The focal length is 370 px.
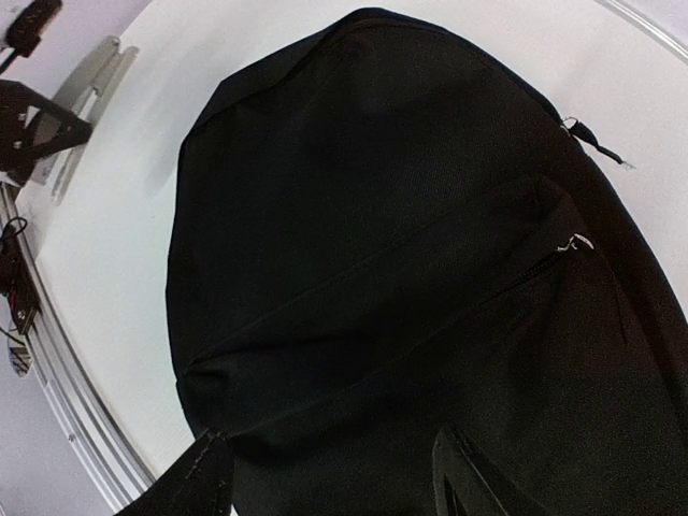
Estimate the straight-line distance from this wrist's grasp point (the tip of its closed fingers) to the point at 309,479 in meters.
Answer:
0.093

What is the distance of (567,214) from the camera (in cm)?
13.2

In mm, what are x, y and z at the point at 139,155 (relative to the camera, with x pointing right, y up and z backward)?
(-237, 125, -392)

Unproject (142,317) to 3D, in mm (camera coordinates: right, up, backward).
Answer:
(-204, -62, -352)

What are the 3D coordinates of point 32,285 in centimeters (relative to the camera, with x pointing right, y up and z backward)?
(-44.6, -3.9, -41.8)

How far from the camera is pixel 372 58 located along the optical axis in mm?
217

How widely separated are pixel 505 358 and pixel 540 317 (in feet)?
0.077

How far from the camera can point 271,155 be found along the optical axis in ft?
0.770

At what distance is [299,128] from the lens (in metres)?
0.230

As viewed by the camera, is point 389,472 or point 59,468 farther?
point 59,468

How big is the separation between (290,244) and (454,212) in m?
0.092

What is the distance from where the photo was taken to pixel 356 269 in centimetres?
18.7

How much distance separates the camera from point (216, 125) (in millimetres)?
263

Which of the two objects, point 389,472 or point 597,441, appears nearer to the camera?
point 597,441

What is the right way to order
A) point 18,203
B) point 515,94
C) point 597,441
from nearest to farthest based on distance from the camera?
point 597,441, point 515,94, point 18,203

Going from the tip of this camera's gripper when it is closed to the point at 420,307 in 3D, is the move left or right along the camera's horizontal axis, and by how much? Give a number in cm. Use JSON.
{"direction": "right", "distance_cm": 3.7}

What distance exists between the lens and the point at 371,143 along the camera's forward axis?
204mm

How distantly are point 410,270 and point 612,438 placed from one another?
0.127 meters

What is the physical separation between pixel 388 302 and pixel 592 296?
0.096m

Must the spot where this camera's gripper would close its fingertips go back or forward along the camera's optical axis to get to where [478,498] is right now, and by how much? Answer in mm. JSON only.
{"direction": "back", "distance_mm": 34}

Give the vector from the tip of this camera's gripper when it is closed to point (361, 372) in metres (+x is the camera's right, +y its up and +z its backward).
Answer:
(0.010, -0.003, -0.077)

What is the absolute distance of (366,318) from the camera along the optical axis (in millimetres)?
178

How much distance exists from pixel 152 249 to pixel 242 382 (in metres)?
0.241

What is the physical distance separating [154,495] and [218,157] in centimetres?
23.9

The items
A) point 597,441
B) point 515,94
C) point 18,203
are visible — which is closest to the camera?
point 597,441

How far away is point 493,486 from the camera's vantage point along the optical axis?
0.062 meters

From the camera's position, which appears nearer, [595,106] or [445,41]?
[445,41]
